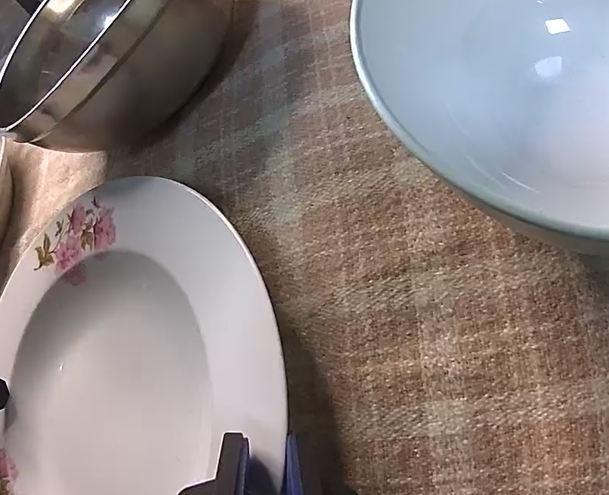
How far is the spot at [357, 318] located from the pale green bowl located at [563, 66]? Use centimeters. Format: JSON
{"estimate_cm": 10.5}
How much distance lies between the spot at [546, 28] and the spot at [153, 197], point to point? Use centimeters. Format: JSON
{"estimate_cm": 15.1}
What's the z-distance of the pale green bowl located at [563, 66] from the camera? Use centimeters. Format: JSON
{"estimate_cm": 12.1}
What depth would a depth sensor at the camera report for the spot at [349, 145]? Use centimeters. Format: JSON
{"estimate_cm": 16.4}
Looking at this photo, what's the depth of the spot at [545, 383]? Use centimeters. Format: JSON
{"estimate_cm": 11.2}
Check the photo: how much farther is the spot at [106, 304] than the spot at [522, 107]? Use centimeters. Format: JSON
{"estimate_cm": 6.1}
Check which of the spot at [357, 318] and the spot at [153, 197] is farther from the camera. Format: JSON
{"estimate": "spot at [153, 197]"}
